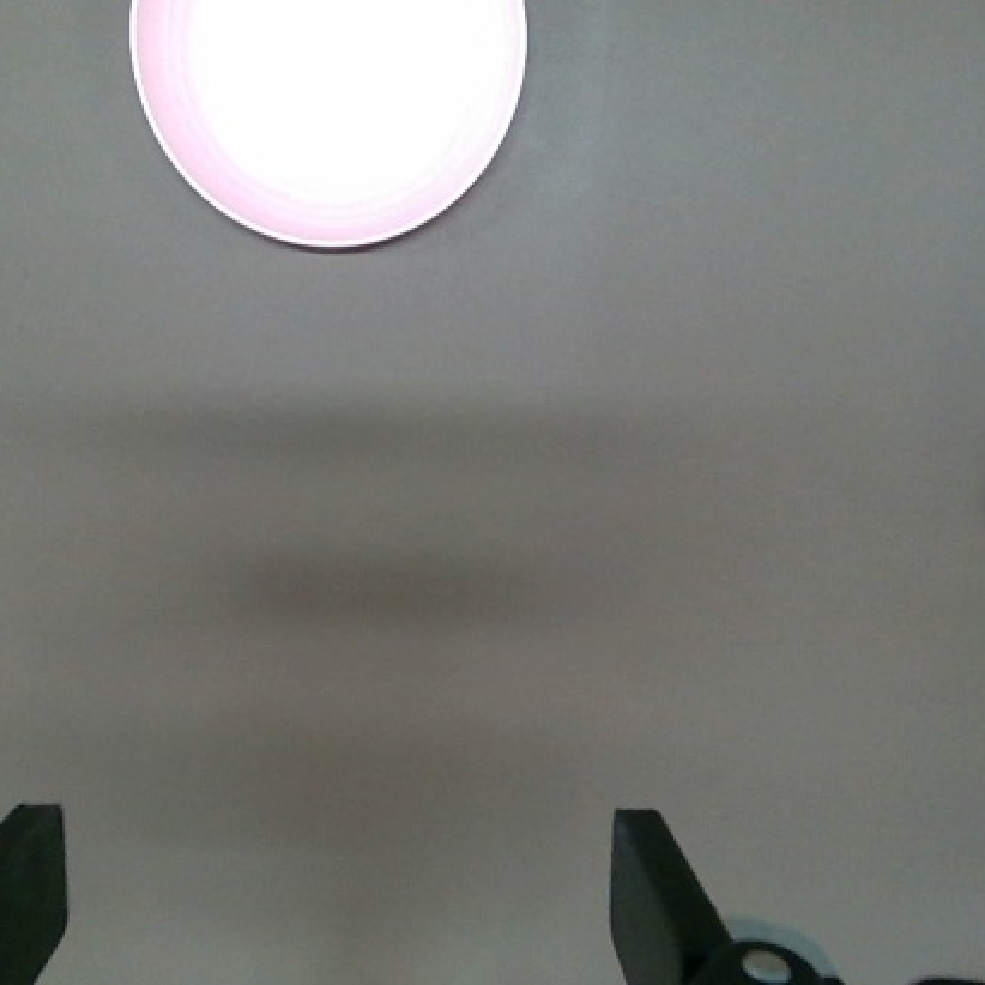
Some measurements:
- the round pale pink plastic plate at x=329, y=61 lateral offset from the gripper axis (mm; use signs: + is left): +27
- Vertical gripper aim correction toward the round pale pink plastic plate at x=329, y=61 (wrist cam): up
- depth reading for the round pale pink plastic plate at x=329, y=61 (mm): 480
